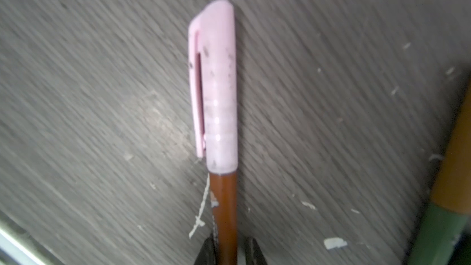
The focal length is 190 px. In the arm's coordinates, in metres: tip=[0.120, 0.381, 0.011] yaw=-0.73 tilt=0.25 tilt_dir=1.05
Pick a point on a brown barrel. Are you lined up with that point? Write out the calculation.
Brown barrel: at (226, 208)
Spot straight below the gripper: (231, 243)
Gap right in the image: about -0.001 m
Gap up in the image: about 0.026 m
Image right, in the arm's axes = (cos(yaw), sin(yaw)) = (cos(-0.73), sin(-0.73)) = (0.745, -0.667)
Image up, in the arm's axes = (-sin(yaw), cos(yaw)) = (0.667, 0.745)
Move = gap right * image right + gap up * image up = -0.001 * (0.745, -0.667) + 0.026 * (0.667, 0.745) = (0.017, 0.020) m
Goal = tip + move = (0.120, 0.381) + (0.017, 0.020) = (0.137, 0.401) m
Length of the move = sqrt(0.017^2 + 0.020^2) = 0.026 m
Lined up (within 0.02 m)? 0.026 >= 0.02, so no
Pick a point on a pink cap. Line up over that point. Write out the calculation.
Pink cap: at (217, 85)
Spot straight below the gripper: (231, 243)
Gap right in the image: about -0.004 m
Gap up in the image: about 0.073 m
Image right, in the arm's axes = (cos(yaw), sin(yaw)) = (cos(-0.73), sin(-0.73)) = (0.745, -0.667)
Image up, in the arm's axes = (-sin(yaw), cos(yaw)) = (0.667, 0.745)
Move = gap right * image right + gap up * image up = -0.004 * (0.745, -0.667) + 0.073 * (0.667, 0.745) = (0.046, 0.057) m
Goal = tip + move = (0.120, 0.381) + (0.046, 0.057) = (0.166, 0.438) m
Length of the move = sqrt(0.046^2 + 0.057^2) = 0.073 m
Lined up before moving (within 0.02 m)? 0.073 >= 0.02, so no
